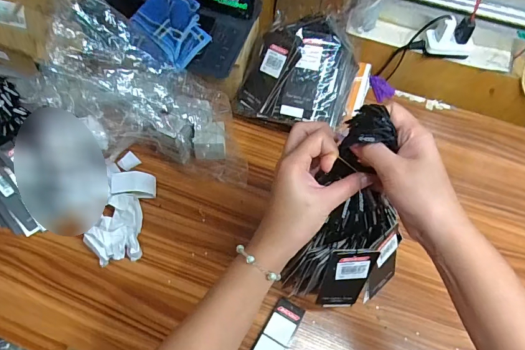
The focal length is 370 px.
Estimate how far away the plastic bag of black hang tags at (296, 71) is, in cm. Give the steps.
Endpoints: (248, 71), (357, 71)
Real span: about 17.0 cm
Apparent span = 357 - 248 = 109 px
Distance = focal length * real span / apparent span = 370 * 17.0 / 109 = 57.7 cm
